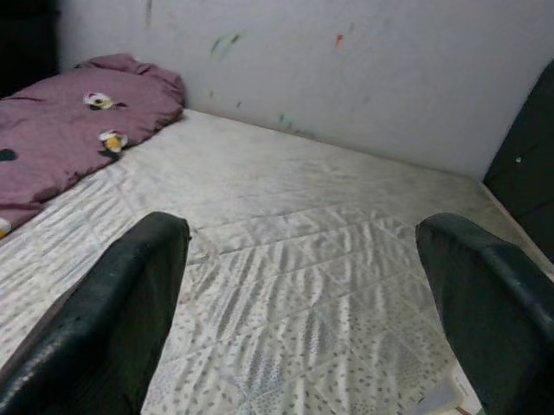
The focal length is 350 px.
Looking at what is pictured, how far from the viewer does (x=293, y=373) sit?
1.692ft

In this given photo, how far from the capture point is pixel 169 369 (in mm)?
480

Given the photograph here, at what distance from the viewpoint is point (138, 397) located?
0.071 m

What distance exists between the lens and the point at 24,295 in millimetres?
535

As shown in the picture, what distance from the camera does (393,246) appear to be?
857 millimetres

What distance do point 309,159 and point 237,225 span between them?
0.499 metres

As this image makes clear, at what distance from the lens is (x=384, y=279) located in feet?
2.440

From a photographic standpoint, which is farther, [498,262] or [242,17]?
[242,17]

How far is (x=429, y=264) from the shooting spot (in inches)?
3.91

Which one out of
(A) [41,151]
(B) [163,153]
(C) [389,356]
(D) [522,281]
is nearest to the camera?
(D) [522,281]

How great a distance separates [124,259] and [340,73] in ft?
4.367

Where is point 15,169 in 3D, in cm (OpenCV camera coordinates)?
(-57.8, -7.5, 78.1)

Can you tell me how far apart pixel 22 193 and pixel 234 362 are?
1.781 ft

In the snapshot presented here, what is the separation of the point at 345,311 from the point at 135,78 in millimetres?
1122

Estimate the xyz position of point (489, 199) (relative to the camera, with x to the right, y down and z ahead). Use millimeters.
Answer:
(726, -16, 1221)

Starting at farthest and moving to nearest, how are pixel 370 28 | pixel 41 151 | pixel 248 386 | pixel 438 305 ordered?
pixel 370 28, pixel 41 151, pixel 248 386, pixel 438 305

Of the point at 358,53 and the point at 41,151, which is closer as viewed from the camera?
the point at 41,151

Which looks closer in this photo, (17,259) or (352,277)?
(17,259)

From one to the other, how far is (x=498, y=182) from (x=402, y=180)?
338 millimetres

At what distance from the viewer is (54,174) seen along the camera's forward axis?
0.792m

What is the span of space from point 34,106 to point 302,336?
3.392ft

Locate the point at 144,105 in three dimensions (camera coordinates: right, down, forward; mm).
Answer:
(-452, -336, 1204)

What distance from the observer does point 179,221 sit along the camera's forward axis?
92 millimetres
